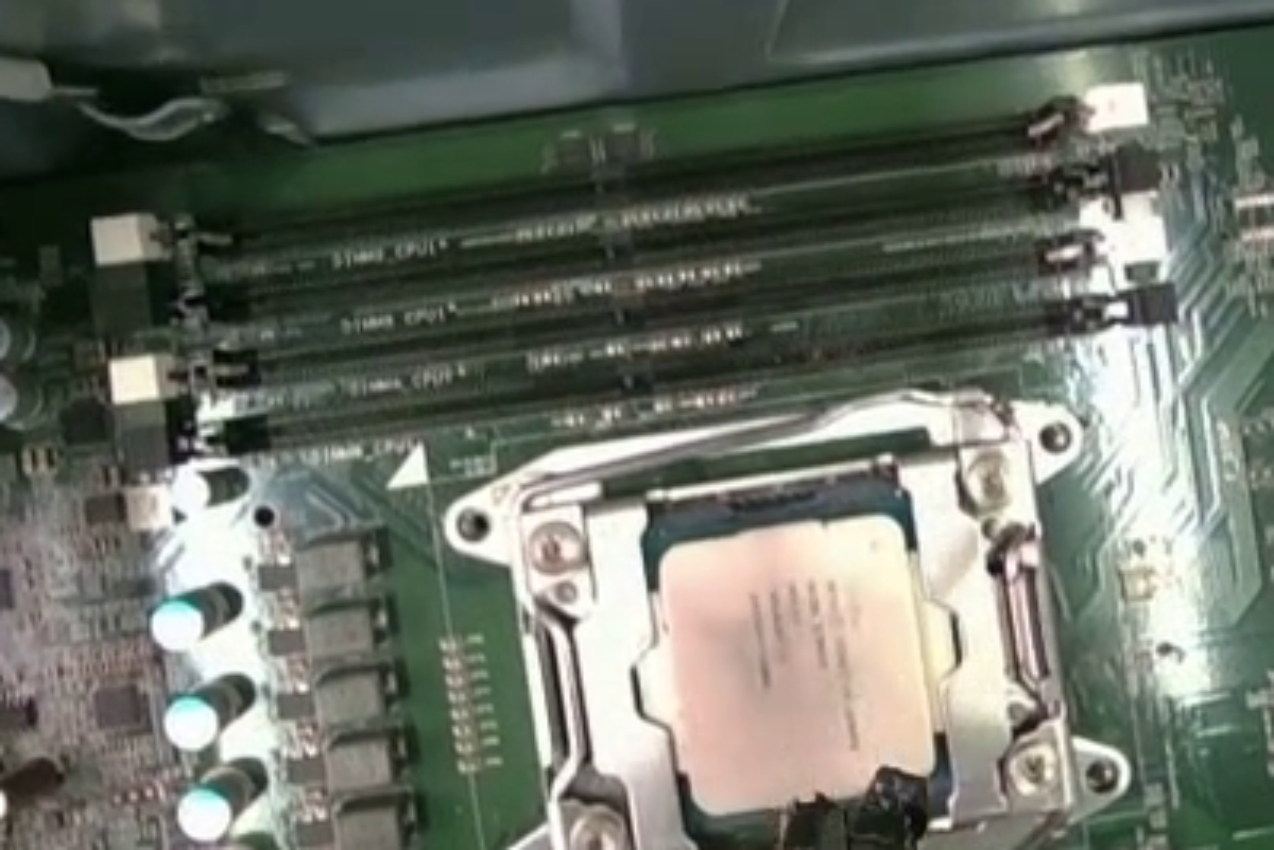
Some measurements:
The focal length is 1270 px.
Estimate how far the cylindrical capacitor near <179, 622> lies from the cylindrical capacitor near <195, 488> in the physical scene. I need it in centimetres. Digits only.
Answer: 2.0
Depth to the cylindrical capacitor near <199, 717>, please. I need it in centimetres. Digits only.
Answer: 19.0
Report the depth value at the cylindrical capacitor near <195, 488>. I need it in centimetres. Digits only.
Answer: 19.2
